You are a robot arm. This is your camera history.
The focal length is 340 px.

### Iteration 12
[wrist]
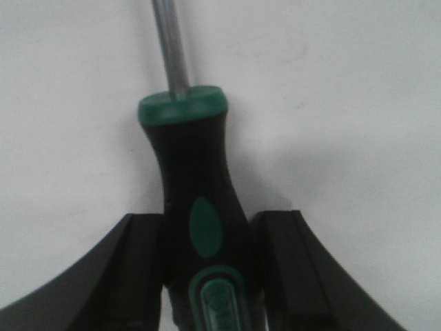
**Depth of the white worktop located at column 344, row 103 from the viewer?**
11.3 centimeters

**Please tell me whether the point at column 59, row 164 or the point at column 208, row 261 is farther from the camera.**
The point at column 59, row 164

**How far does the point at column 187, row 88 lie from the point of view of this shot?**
9.5 centimeters


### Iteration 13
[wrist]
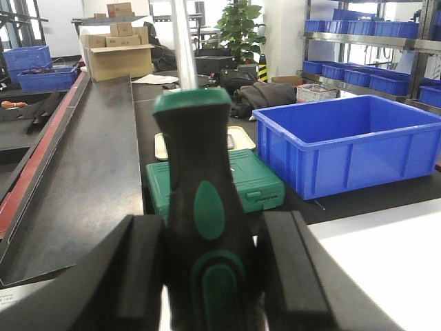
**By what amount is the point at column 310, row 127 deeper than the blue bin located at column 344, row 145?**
33.4 centimeters

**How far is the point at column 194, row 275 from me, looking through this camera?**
9.6 centimeters

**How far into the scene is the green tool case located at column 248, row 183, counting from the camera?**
88.8 centimeters

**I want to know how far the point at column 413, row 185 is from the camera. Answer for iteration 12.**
12.2 centimeters

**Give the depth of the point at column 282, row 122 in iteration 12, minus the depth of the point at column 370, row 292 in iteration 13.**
-55.6 centimeters

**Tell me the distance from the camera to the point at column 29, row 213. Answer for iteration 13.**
88.2 centimeters

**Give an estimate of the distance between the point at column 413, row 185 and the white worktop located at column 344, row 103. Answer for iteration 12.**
4.0 centimeters

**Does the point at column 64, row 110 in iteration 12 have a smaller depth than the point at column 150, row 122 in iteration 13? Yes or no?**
Yes

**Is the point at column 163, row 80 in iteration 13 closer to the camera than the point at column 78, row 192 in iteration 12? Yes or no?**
No

